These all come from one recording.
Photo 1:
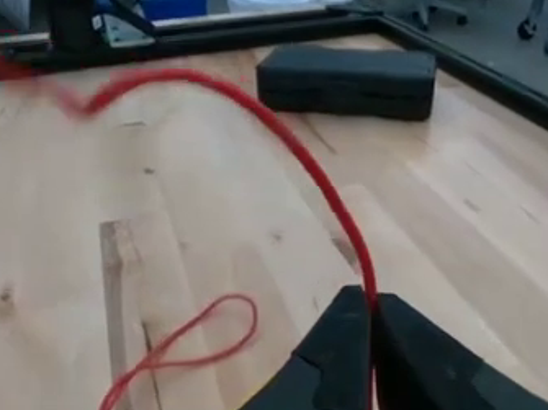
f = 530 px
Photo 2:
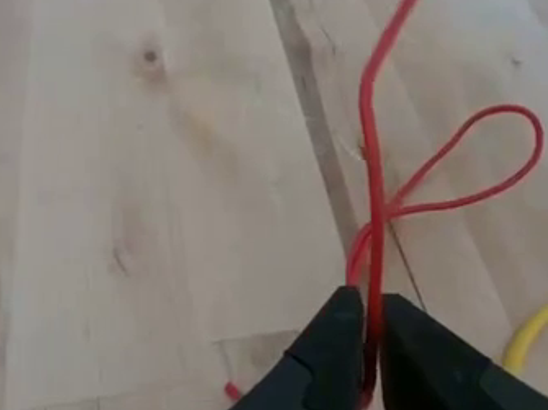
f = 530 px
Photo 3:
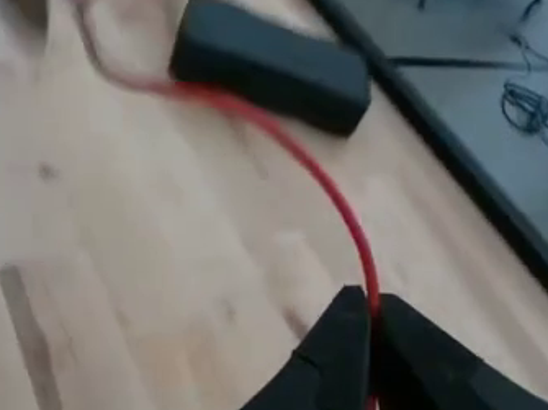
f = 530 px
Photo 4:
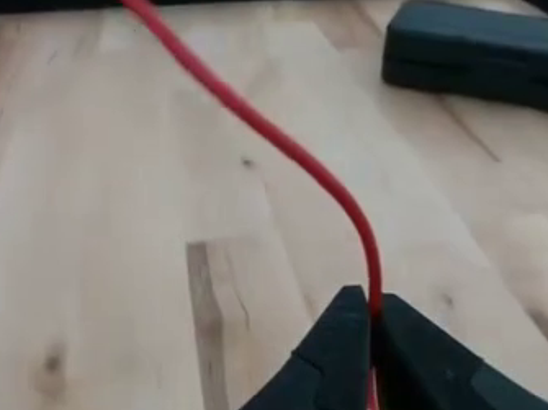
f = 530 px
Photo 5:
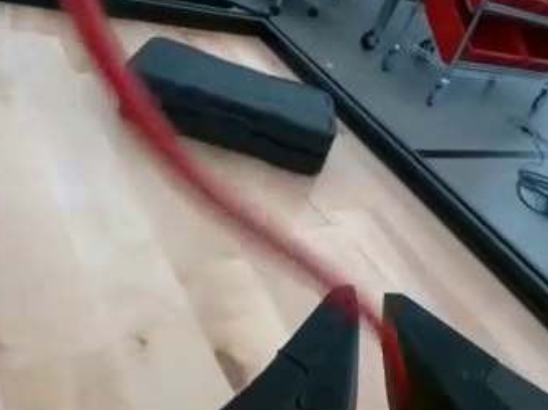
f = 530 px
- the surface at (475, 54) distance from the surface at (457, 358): 3111 mm
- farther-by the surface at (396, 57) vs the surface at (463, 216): 2984 mm
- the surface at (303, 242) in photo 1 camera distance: 321 mm
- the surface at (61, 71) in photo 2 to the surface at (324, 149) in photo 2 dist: 94 mm
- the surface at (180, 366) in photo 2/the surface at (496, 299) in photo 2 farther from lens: the surface at (496, 299) in photo 2
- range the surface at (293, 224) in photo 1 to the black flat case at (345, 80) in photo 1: 180 mm
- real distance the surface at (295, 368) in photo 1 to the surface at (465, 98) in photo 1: 480 mm
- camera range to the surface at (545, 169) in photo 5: 2693 mm
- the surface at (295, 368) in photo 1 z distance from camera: 70 mm
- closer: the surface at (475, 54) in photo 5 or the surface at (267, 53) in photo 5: the surface at (267, 53) in photo 5
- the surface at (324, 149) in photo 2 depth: 182 mm
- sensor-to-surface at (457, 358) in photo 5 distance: 72 mm
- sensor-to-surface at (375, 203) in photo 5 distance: 409 mm
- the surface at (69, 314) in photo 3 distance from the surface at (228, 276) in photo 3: 87 mm
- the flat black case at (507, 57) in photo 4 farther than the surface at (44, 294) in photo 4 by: 107 mm
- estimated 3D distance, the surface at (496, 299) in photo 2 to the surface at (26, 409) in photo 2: 128 mm
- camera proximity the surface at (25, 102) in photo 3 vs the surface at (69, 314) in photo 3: the surface at (69, 314) in photo 3
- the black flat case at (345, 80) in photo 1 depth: 461 mm
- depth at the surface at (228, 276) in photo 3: 312 mm
